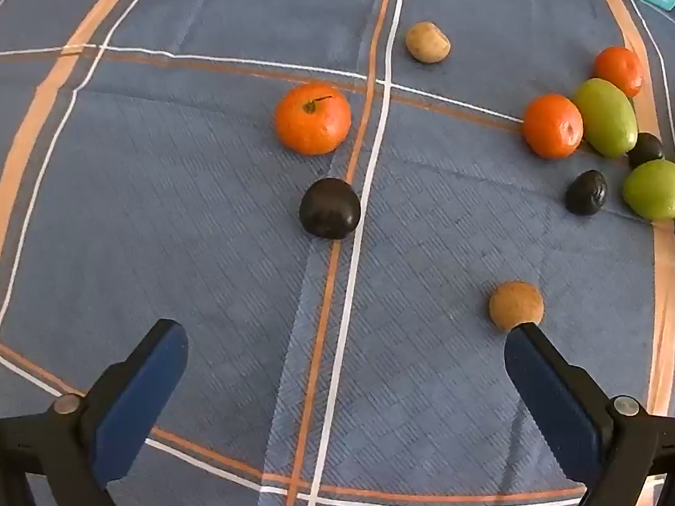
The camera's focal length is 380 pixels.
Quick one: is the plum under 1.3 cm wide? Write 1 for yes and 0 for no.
0

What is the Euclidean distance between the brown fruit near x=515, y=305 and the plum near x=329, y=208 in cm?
Estimated: 9.7 cm.

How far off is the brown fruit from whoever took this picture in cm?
Around 16.0 cm.

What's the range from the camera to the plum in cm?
17.0 cm, roughly.

